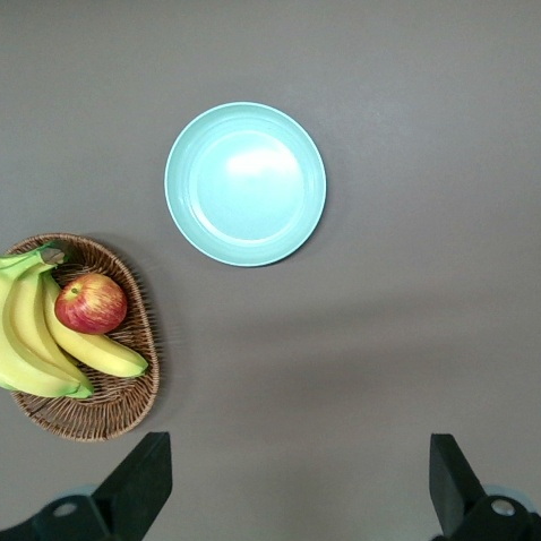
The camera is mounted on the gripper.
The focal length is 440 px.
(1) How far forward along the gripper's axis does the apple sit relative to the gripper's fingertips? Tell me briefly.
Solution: Estimated 35.1 centimeters.
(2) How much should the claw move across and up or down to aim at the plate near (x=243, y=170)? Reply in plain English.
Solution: 9.8 centimeters left and 16.1 centimeters up in the gripper's own frame.
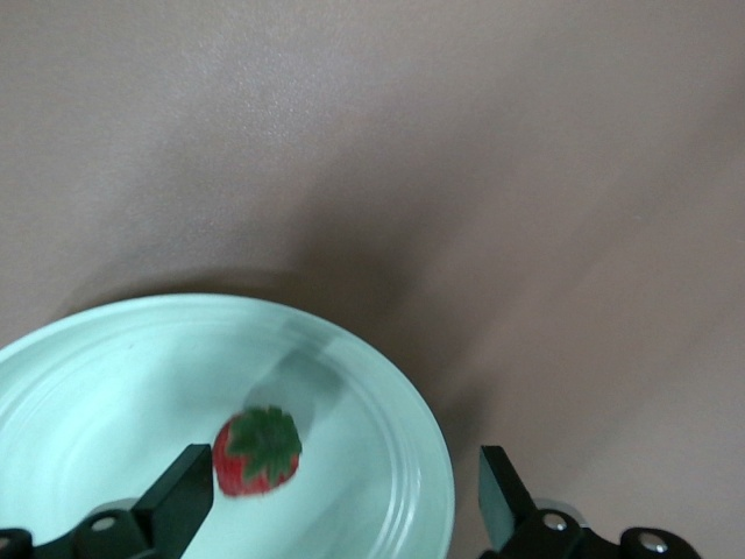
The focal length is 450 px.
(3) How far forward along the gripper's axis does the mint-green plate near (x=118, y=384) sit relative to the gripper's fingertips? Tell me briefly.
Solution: Estimated 0.6 centimeters.
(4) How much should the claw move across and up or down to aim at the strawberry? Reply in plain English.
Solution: 3.3 centimeters left and 0.2 centimeters up in the gripper's own frame.
